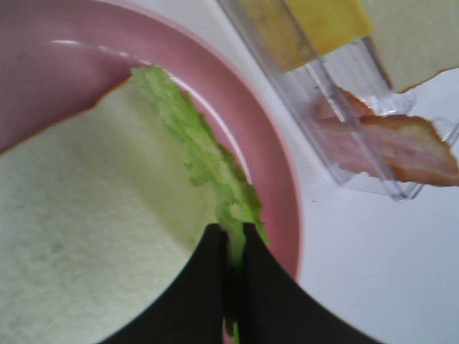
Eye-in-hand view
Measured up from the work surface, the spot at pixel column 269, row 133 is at 2.9 cm.
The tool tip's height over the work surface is 8.2 cm.
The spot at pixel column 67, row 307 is 2.7 cm above the work surface.
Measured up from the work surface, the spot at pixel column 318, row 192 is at 0.0 cm.
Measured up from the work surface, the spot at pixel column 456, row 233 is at 0.0 cm.
